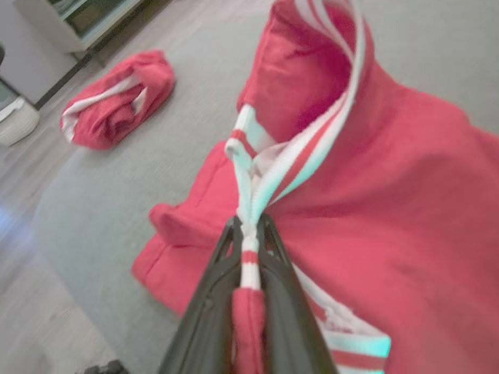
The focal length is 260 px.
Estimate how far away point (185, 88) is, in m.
0.361
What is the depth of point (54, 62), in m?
1.782
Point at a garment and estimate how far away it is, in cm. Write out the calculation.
Pixel: (118, 101)
Edge pixels: (71, 141), (166, 61)
Size in the image = sqrt((166 - 71)^2 + (141 - 61)^2) = 124 px
Actual size ≈ 17.2 cm
Distance from the camera = focal length * actual size / size in the image = 260 * 17.2 / 124 = 36.1 cm
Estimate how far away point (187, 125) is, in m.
0.310
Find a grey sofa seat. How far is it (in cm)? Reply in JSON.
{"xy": [488, 49], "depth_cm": 20.3}
